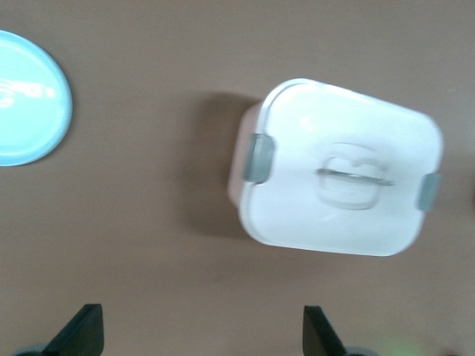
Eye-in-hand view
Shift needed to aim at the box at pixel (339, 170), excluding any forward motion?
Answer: Right 18.1 cm, then up 7.0 cm.
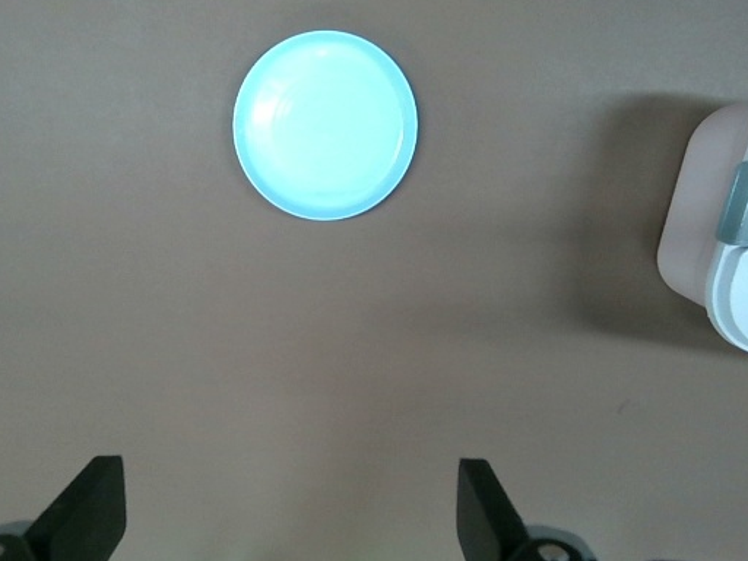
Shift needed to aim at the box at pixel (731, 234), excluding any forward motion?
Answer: Right 32.9 cm, then up 7.1 cm.
